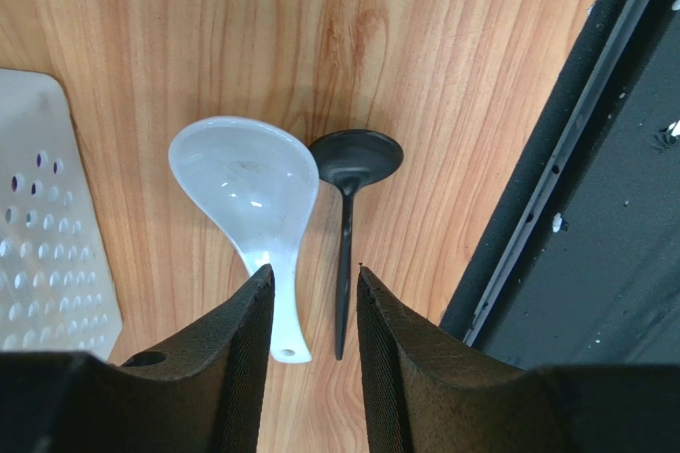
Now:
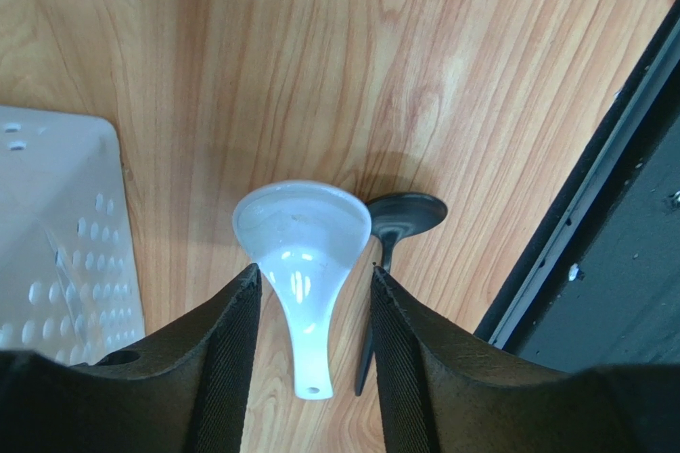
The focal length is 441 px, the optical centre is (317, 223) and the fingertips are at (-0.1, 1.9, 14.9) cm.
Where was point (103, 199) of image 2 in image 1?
[49, 157]
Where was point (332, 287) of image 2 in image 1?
[292, 240]
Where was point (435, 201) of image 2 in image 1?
[389, 141]
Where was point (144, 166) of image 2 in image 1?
[86, 116]
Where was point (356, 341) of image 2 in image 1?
[330, 300]
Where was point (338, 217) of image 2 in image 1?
[281, 159]
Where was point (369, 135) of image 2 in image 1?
[314, 71]
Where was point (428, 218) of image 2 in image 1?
[385, 161]
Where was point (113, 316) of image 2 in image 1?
[70, 278]
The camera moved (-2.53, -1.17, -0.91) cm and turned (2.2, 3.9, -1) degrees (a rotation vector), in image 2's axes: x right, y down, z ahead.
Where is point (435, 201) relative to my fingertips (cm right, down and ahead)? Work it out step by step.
Match in image 1: (389, 141)
Lens distortion: small
Corrected for the turn = (389, 141) rotated by (-2.2, -3.9, 1) degrees = (359, 160)
Shift in x = 359 - 435 = -76 px
Pixels from centre = 359 - 317 = 42 px
Depth = (focal length * move right - pixels from centre * move ahead) / shift = (441 * (-2.53) - 42 * (-0.91)) / (-76) = (-1115.73 - (-38.22)) / (-76) = -1077.51 / (-76) = 14.2 cm
Right of the camera = (x - centre x) * depth / focal length = (435 - 317) * 14.2 / 441 = 3.8 cm
Down from the camera = (y - centre y) * depth / focal length = (201 - 223) * 14.2 / 441 = -0.7 cm
From the fingertips = (right, down, depth) - fingertips = (3.8, -0.7, 14.2) - (-0.1, 1.9, 14.9) = (3.9, -2.6, -0.7) cm
Between the fingers? no
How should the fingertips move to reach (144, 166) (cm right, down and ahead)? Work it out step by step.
Match in image 1: (86, 116)
Lens distortion: small
Corrected for the turn = (86, 116) rotated by (-2.2, -3.9, 1) degrees = (50, 126)
Shift in x = 50 - 144 = -94 px
Pixels from centre = 50 - 317 = -267 px
Depth = (focal length * move right - pixels from centre * move ahead) / shift = (441 * (-2.53) - (-267) * (-0.91)) / (-94) = (-1115.73 - 242.97) / (-94) = -1358.7 / (-94) = 14.5 cm
Right of the camera = (x - centre x) * depth / focal length = (144 - 317) * 14.5 / 441 = -5.7 cm
Down from the camera = (y - centre y) * depth / focal length = (166 - 223) * 14.5 / 441 = -1.9 cm
From the fingertips = (right, down, depth) - fingertips = (-5.7, -1.9, 14.5) - (-0.1, 1.9, 14.9) = (-5.6, -3.8, -0.4) cm
Between the fingers? no
